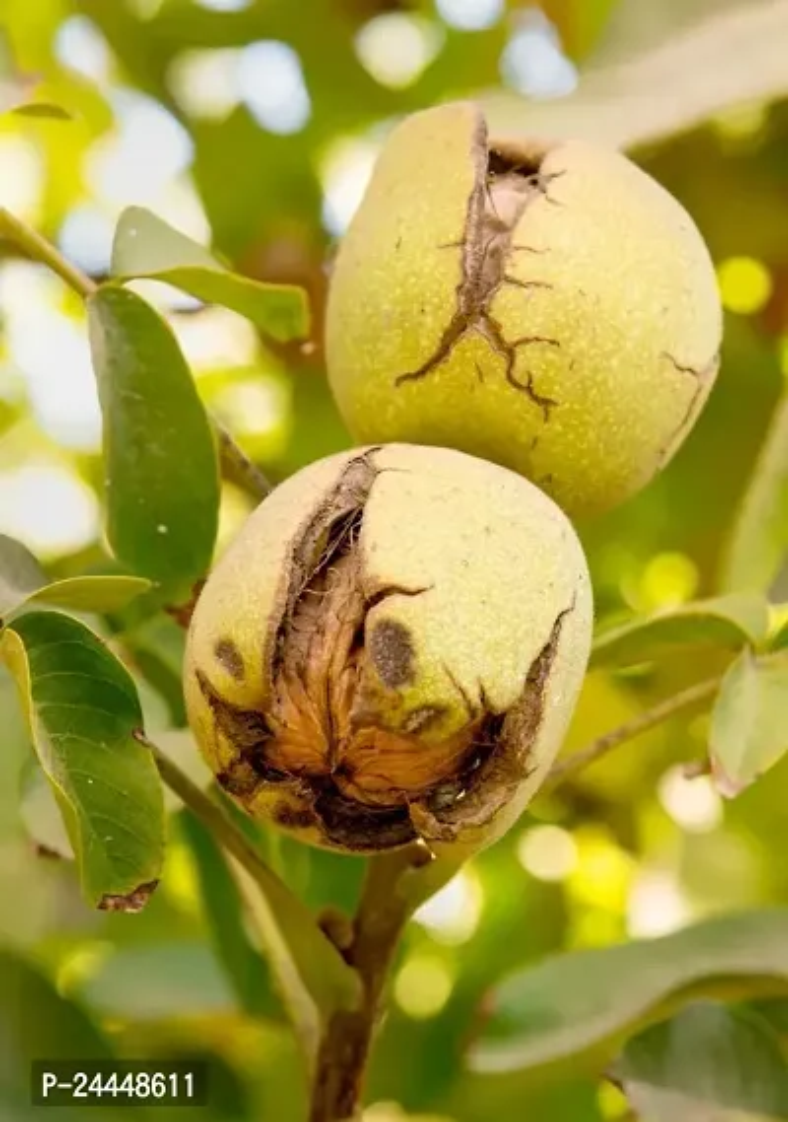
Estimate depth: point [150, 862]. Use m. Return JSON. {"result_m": 0.267}
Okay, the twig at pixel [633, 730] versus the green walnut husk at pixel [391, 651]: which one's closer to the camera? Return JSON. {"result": "green walnut husk"}
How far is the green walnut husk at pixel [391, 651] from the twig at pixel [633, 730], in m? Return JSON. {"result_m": 0.073}
